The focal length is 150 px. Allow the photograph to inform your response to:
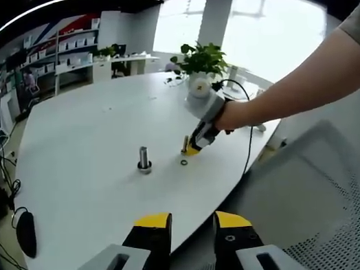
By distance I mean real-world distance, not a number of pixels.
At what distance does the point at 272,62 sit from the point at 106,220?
2862 millimetres

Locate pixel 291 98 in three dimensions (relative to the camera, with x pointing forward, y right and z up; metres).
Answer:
(0.188, 0.185, 0.067)

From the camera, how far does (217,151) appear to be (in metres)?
0.445

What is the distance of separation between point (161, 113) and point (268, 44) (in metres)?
2.540

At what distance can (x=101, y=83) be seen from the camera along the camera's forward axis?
0.964 meters

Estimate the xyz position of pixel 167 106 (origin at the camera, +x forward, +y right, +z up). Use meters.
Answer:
(0.690, -0.061, 0.139)

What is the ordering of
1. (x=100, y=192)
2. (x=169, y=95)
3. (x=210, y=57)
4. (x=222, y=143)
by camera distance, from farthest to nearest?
(x=210, y=57) > (x=169, y=95) > (x=222, y=143) > (x=100, y=192)

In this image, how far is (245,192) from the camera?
0.313m

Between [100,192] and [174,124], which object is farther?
[174,124]

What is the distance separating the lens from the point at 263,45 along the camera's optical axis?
1929mm

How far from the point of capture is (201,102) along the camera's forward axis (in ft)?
0.888

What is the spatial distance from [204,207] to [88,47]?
607.8 centimetres

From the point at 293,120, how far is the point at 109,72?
354.3cm

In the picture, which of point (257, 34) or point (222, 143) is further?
point (257, 34)

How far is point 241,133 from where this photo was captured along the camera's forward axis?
565 mm

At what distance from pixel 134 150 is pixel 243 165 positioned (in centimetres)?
32.7

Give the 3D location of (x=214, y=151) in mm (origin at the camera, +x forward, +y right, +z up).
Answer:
(443, 108, -51)

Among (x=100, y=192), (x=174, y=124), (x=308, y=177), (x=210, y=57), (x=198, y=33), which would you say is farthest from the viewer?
(x=198, y=33)

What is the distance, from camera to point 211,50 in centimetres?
93.6

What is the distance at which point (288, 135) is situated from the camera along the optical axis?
1819 mm

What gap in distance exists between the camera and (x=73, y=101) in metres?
0.682

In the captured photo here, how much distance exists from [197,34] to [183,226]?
3.837 meters

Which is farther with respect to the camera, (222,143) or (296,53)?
(296,53)
